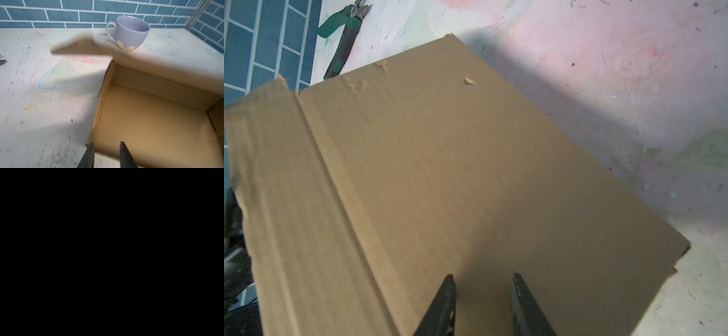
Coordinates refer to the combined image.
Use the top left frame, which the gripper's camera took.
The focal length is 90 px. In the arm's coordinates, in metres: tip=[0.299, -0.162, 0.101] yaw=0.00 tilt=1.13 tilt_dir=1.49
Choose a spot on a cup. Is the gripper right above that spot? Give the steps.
Cup: at (132, 33)
Where the gripper would land: (98, 153)
Offset right in the image ≈ 0.083 m
Offset up in the image ≈ 0.290 m
Image right, in the arm's axes = (cos(yaw), sin(yaw)) = (cos(0.00), sin(0.00)) = (1.000, 0.000)
Image up, in the arm's axes = (-sin(yaw), cos(yaw)) = (0.000, 1.000)
Move = offset right × image right + offset up × image up = 0.083 × (1.000, 0.000) + 0.290 × (0.000, 1.000) = (0.083, 0.290) m
Goal = tip + move = (0.299, -0.162) + (0.083, 0.290) = (0.382, 0.128) m
Distance to move = √(0.083² + 0.290²) = 0.302 m
Lined up (within 0.02 m)? 0.302 ≥ 0.02, so no
